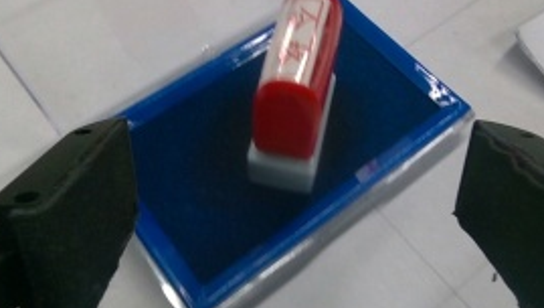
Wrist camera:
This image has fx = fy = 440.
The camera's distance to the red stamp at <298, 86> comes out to 4.6 in.
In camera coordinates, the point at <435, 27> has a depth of 8.5 in.
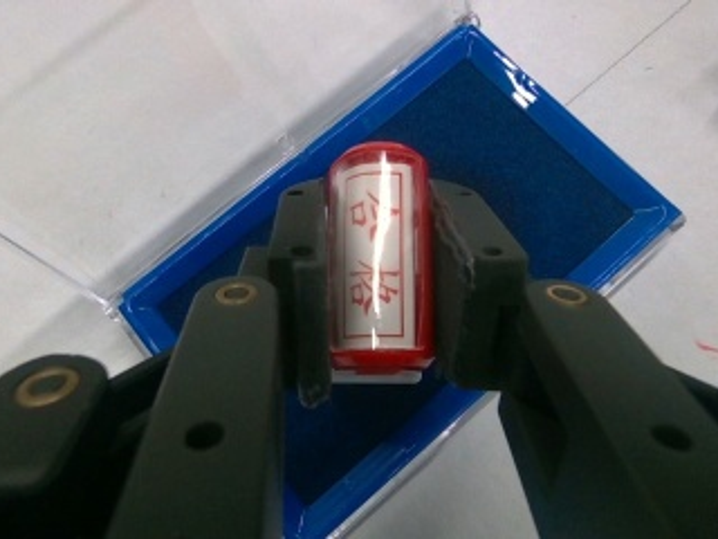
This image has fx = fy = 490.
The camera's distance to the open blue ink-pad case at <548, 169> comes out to 5.4 in.
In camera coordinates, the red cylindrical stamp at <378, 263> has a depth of 3.9 in.
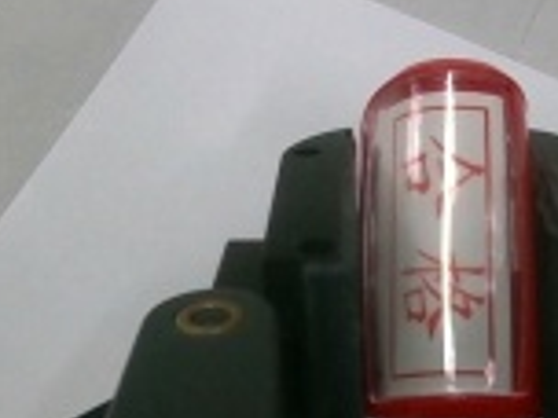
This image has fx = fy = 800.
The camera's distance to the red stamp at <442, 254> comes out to 3.8 in.
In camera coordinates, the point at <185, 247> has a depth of 5.2 in.
